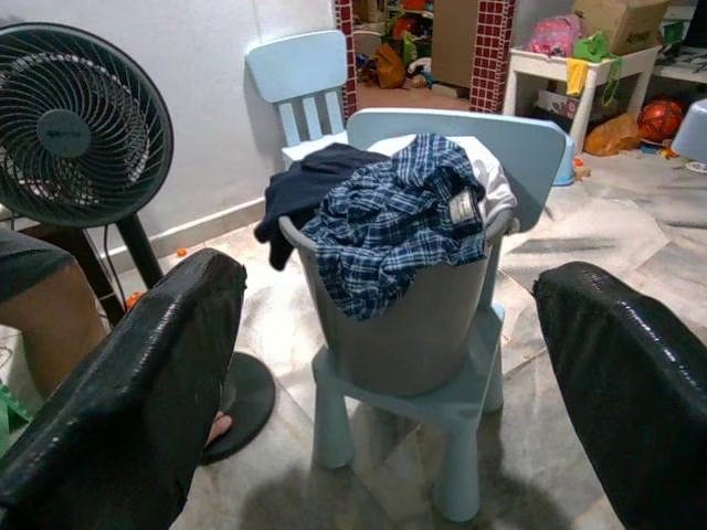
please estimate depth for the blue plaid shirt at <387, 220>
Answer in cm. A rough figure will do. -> About 53 cm from the camera.
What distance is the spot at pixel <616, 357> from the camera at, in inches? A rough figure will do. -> Around 3 in.
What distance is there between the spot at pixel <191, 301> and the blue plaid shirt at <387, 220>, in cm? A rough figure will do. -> Roughly 46 cm.
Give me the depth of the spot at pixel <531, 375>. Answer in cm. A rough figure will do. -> Somewhere near 108 cm.
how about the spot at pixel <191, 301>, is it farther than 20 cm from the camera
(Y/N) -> N
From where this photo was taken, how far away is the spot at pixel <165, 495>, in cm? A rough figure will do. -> It's 7 cm away.
